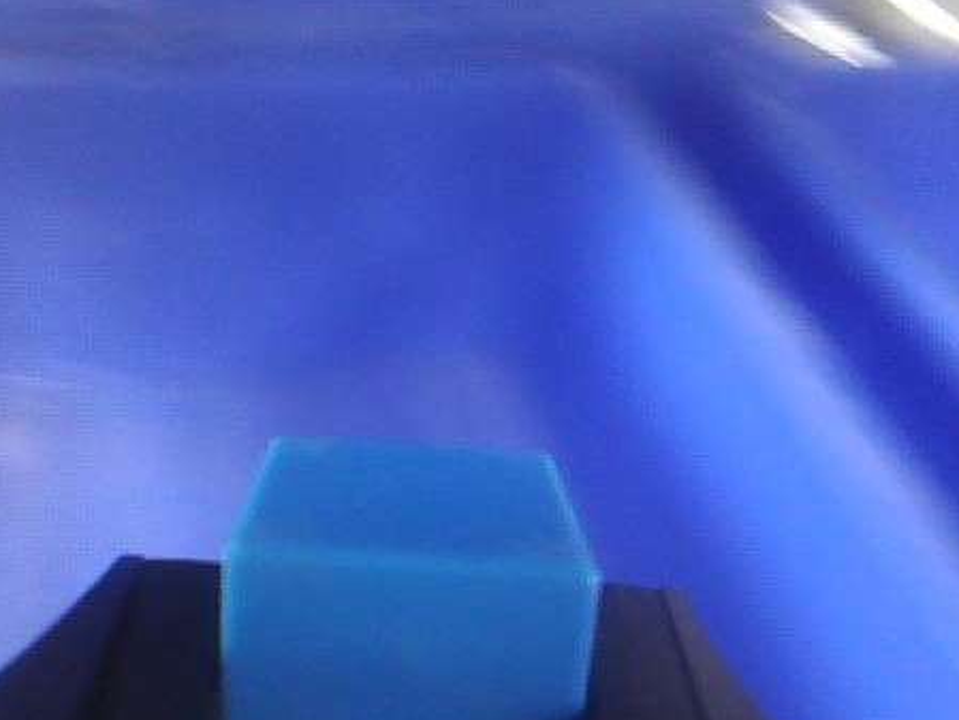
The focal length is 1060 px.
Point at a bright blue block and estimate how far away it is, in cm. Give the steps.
Location: (413, 586)
Endpoints: (226, 648), (586, 672)
Span in the image = sqrt((586 - 226)^2 + (672 - 648)^2) = 361 px
Physical span ≈ 3.2 cm
Distance = focal length * physical span / span in the image = 1060 * 3.2 / 361 = 9.4 cm
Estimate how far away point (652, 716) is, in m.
0.088
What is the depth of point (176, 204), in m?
0.486
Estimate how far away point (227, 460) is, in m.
0.512
